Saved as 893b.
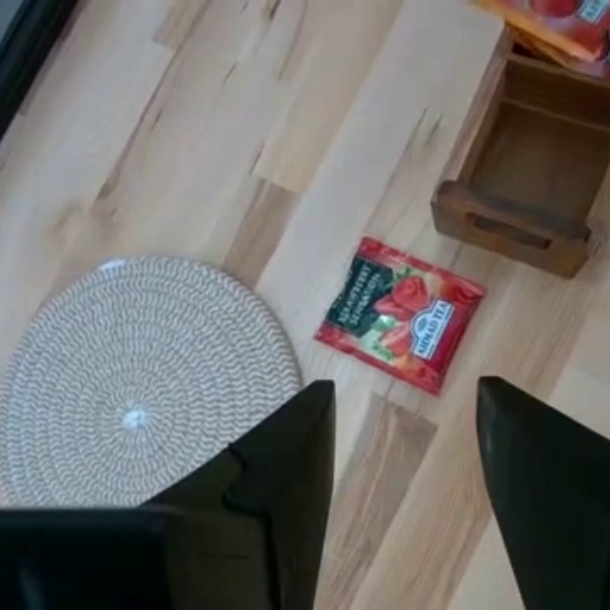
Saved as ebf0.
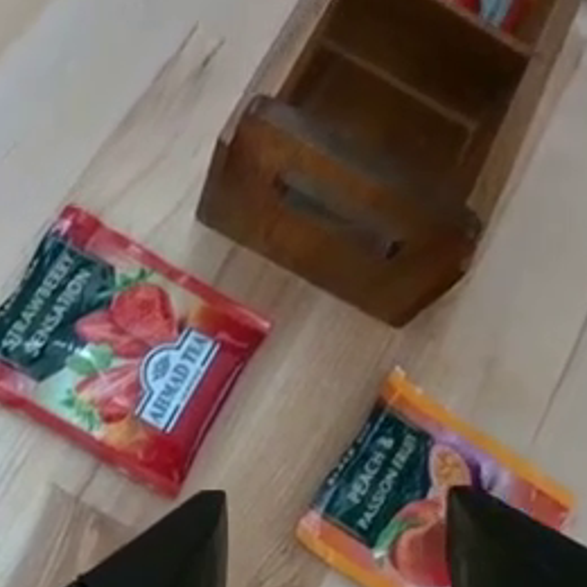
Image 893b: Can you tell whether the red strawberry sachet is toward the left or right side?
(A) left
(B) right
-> B
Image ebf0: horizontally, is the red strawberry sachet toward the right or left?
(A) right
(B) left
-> B
